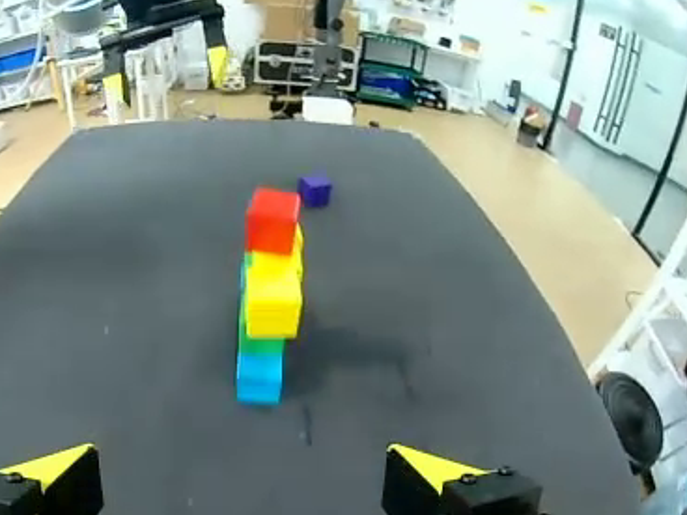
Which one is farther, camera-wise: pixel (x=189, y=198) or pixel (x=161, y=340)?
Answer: Pixel (x=189, y=198) is further.
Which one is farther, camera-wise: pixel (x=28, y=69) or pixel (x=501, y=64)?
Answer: Pixel (x=501, y=64) is further.
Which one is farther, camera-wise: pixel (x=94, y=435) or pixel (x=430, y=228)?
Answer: Pixel (x=430, y=228) is further.
